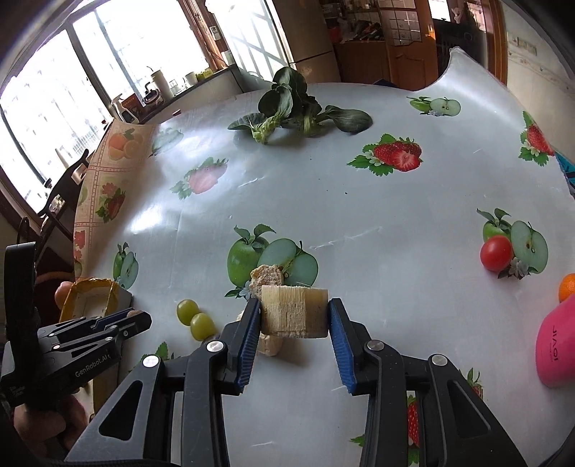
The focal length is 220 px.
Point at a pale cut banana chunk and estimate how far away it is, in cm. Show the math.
Position in the image: (293, 313)
Opposite edges: (293, 338), (294, 286)
Size in the image = √((294 − 293)² + (338 − 286)²) = 52 px
Actual size ≈ 2.7 cm
Depth = focal length × actual size ÷ size in the image = 220 × 2.7 ÷ 52 = 11.4 cm
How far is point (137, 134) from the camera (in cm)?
36.4
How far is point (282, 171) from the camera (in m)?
0.257
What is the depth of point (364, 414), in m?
0.113
